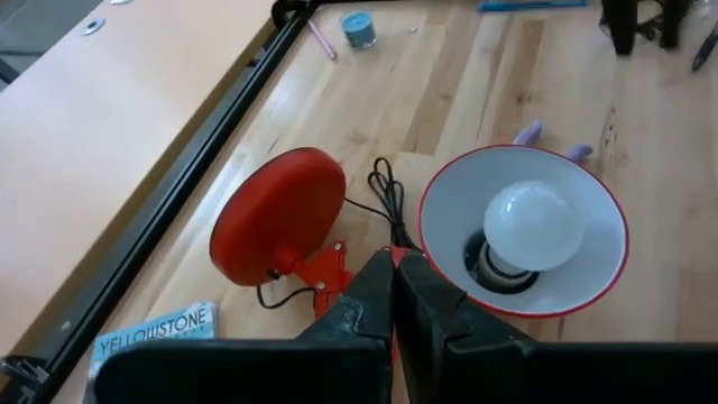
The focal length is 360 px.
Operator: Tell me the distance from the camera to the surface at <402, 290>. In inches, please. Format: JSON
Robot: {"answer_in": 3.4}
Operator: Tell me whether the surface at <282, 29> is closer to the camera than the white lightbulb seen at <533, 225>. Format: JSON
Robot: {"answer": false}
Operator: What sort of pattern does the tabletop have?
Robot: Wood grain in long strips
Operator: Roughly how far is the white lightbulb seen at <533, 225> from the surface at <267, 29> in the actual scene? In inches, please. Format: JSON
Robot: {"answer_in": 28.5}
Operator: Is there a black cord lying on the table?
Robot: Yes, a black cord is looped on the table.
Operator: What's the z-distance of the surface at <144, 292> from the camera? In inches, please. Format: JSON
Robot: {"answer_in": 17.9}
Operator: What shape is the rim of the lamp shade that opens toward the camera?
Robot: The rim is round.
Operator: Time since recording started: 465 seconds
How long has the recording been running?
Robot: The recording has been running for 465 seconds.
